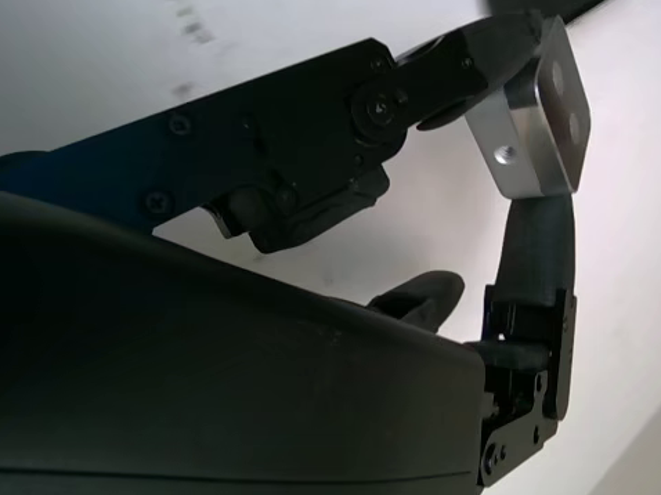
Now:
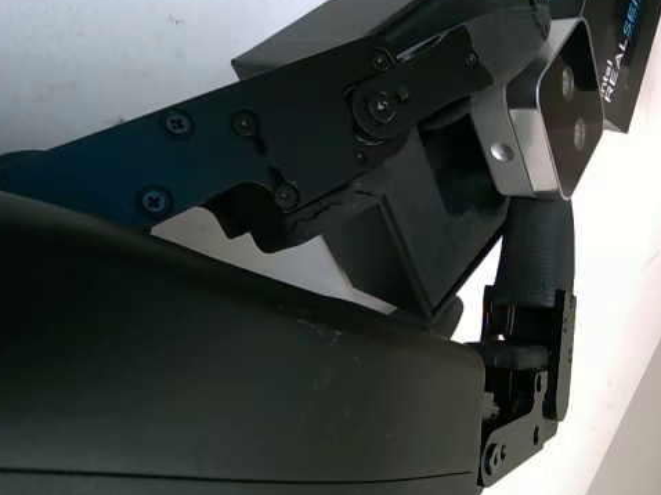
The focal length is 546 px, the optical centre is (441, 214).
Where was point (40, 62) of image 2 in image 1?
out of view
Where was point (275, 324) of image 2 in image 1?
on the gripper
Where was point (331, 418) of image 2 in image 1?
on the gripper
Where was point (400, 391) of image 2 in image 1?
on the gripper
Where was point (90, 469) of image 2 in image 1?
on the gripper
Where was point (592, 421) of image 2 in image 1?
out of view
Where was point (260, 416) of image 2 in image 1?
on the gripper
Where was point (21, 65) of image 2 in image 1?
out of view
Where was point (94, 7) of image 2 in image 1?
out of view
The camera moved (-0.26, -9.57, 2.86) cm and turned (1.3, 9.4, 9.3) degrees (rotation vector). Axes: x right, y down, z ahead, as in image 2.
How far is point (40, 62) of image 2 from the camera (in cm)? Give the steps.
Same point in image 1: out of view, so can't triangulate
Estimated depth: about 10.7 cm
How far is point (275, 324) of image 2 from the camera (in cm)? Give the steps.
Same point in image 1: it moves with the camera, so can't triangulate
Estimated depth: about 6.3 cm
